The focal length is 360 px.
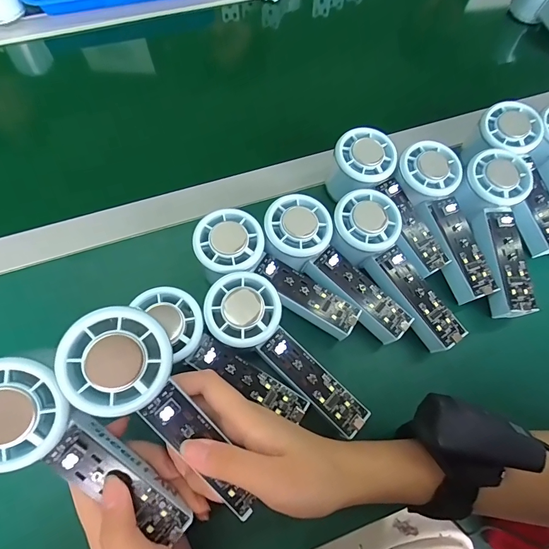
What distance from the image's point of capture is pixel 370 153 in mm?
330

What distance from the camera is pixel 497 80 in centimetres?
58.4

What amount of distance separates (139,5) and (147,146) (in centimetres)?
55.2

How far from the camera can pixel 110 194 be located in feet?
3.536

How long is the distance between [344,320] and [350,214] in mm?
89

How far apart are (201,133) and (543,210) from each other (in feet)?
2.987

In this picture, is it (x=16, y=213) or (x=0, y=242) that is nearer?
(x=0, y=242)

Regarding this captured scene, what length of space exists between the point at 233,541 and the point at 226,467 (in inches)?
3.97

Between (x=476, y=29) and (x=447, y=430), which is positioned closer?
(x=447, y=430)

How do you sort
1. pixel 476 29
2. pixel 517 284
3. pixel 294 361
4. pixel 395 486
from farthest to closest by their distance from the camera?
pixel 476 29 > pixel 517 284 > pixel 294 361 > pixel 395 486

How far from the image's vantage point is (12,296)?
528 mm

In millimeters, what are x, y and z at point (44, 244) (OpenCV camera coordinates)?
(-339, -44, 529)

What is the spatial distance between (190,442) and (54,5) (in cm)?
59.3

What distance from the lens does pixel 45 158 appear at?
96.4 centimetres

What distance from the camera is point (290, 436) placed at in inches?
8.96

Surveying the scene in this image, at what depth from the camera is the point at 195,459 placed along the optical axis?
0.674 feet

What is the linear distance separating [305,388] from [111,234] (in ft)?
1.357

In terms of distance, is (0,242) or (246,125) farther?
(246,125)

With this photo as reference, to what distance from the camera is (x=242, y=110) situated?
0.989 meters

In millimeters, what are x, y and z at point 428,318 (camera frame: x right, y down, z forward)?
(128, 37, 299)

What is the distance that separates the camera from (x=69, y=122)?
950mm

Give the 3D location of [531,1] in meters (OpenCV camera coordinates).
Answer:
(0.354, -0.377, 0.496)

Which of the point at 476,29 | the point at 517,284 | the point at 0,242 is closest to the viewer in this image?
the point at 517,284
